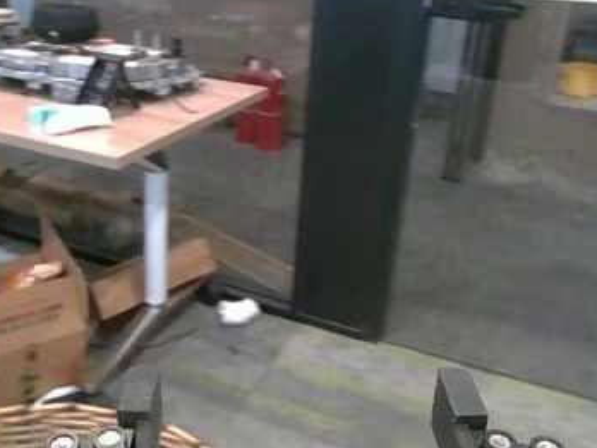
Which of these is closer to the viewer: the point at [48, 332] or the point at [549, 191]?
(1) the point at [48, 332]
(2) the point at [549, 191]
(1) the point at [48, 332]
Roughly how far is the cardboard box at [21, 323] from the point at [554, 167] in the actual scene?
(1) 1.5 m
(2) 1.0 m
(3) 0.7 m
(2) 1.0 m
How far away from the viewer does the point at [554, 167] sit?
(1) 0.8 m
(2) 1.3 m
(2) 1.3 m
From the camera, how far is the cardboard box at [21, 323]?
(1) 1.1 m
(2) 0.6 m
(3) 0.3 m
(1) 1.1 m
How much distance separates the camera from the point at [227, 60]?
(1) 0.7 m
(2) 1.5 m
(3) 3.0 m
(4) 0.3 m
(2) 1.5 m
Given 0.79 m, is the point at [191, 399] nearer the camera than that?
(1) No
(2) Yes
(1) No
How far from the camera would you say the point at [503, 342] is?
(1) 1.5 m
(2) 3.0 m
(1) 1.5 m
